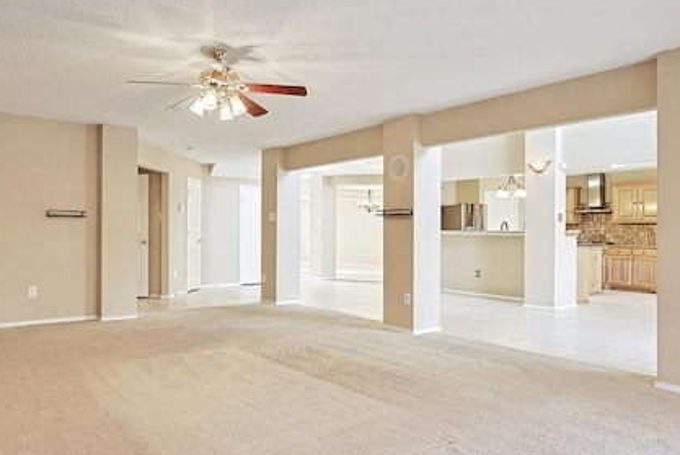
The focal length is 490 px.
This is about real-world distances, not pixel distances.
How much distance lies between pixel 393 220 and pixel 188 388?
327 centimetres

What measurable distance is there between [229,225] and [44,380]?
6.53 m

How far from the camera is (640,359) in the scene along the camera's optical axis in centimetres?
462

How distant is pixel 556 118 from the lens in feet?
14.7

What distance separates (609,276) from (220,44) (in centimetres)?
994

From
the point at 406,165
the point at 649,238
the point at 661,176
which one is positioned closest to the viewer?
the point at 661,176

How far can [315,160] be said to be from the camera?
706 centimetres

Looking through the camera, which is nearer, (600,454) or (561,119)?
(600,454)

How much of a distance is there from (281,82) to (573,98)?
247cm

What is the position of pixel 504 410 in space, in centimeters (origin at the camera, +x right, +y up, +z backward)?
(98, -112, -314)

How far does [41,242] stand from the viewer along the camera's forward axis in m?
5.37

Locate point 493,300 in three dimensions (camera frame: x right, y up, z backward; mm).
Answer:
(2404, -1177, -8221)

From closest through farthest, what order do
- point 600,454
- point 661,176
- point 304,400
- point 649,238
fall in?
point 600,454
point 304,400
point 661,176
point 649,238

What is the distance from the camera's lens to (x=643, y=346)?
203 inches

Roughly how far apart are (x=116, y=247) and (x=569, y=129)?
24.5ft

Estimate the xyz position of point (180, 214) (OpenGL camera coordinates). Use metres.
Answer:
(-2.81, 0.23, -8.23)

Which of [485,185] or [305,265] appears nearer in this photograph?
[485,185]

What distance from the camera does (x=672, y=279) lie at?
149 inches

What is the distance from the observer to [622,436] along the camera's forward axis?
2.84 m

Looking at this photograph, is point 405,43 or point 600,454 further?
point 405,43

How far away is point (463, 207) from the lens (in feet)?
31.1

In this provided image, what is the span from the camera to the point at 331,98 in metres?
4.77

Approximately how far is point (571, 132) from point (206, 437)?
27.0 ft
